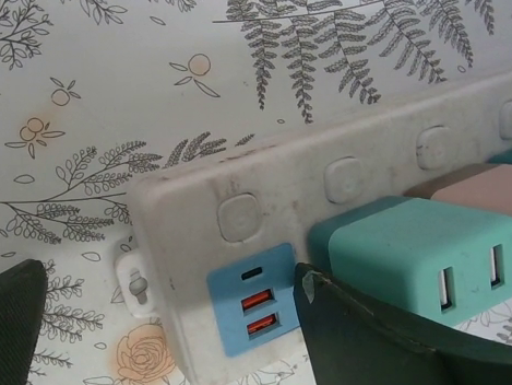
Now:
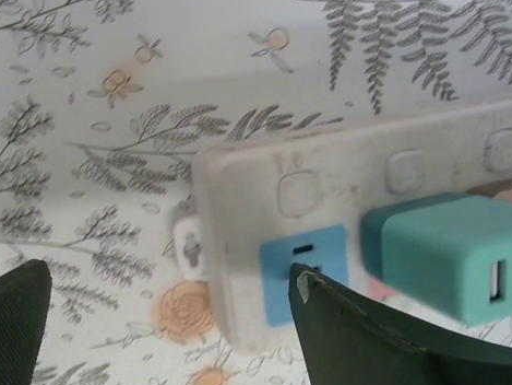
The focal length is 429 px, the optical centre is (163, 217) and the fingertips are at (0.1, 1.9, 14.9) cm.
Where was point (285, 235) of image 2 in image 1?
[231, 262]
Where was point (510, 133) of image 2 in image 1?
[438, 131]
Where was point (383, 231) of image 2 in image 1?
[330, 245]
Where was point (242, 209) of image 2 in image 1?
[183, 244]
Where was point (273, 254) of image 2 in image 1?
[221, 282]
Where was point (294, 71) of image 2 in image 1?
[220, 95]
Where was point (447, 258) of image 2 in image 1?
[396, 269]
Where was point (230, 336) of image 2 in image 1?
[189, 374]
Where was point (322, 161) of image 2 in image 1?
[260, 180]
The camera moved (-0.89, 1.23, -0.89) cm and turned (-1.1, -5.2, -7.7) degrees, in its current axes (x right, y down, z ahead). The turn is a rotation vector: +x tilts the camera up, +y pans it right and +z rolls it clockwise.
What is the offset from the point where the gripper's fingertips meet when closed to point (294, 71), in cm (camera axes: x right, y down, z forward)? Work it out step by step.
Same point in image 1: (220, 95)
Lens distortion: small
Without the rotation = (220, 95) rotated by (1.1, 5.2, 7.7) degrees = (277, 95)
Disparity in y = 95 − 71 = 24 px
Pixels from centre = 95 − 217 = -122 px
Depth = (focal length × move down − pixels from centre × move ahead) ÷ disparity = (429 × 1.23 − (-122) × (-0.89)) ÷ 24 = (527.67 − 108.58) ÷ 24 = 419.09 ÷ 24 = 17.5 cm
Right of the camera = (x − centre x) × depth ÷ focal length = (294 − 163) × 17.5 ÷ 429 = 5.3 cm
Down from the camera = (y − centre y) × depth ÷ focal length = (71 − 217) × 17.5 ÷ 429 = -6.0 cm
Offset = (right, down, depth) − fingertips = (5.3, -6.0, 17.5) − (0.1, 1.9, 14.9) = (5.2, -7.9, 2.6) cm
Between the fingers? no
